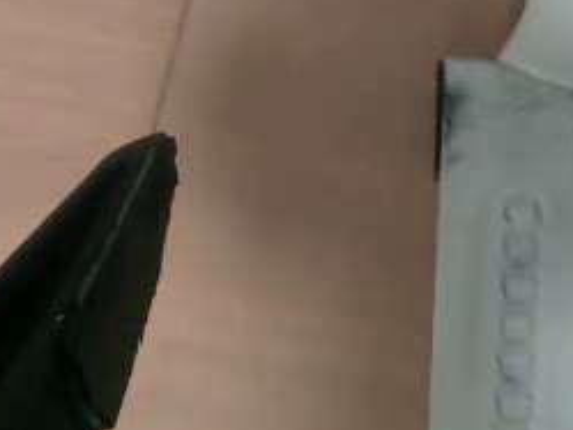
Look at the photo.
Determine the distance from the surface at x=109, y=47 to the white-bladed knife at x=535, y=339.
(A) 7.7 cm (B) 4.2 cm (C) 26.1 cm (D) 14.2 cm
-> (D)
How far does the camera sit from the white-bladed knife at x=535, y=339?
(A) 5.4 cm (B) 9.8 cm (C) 17.7 cm (D) 32.0 cm
-> (C)
Please tell me the depth of the surface at x=247, y=72 as seen from the camera.
(A) 21.4 cm (B) 40.6 cm (C) 5.9 cm (D) 11.2 cm
-> (A)
Report the point-to-point distance between the surface at x=560, y=129 and the surface at x=247, y=72.
(A) 8.8 cm (B) 4.3 cm (C) 17.9 cm
-> (A)
Determine the distance from the surface at x=277, y=169 to the surface at x=431, y=267.
(A) 9.8 cm (B) 5.0 cm
-> (B)
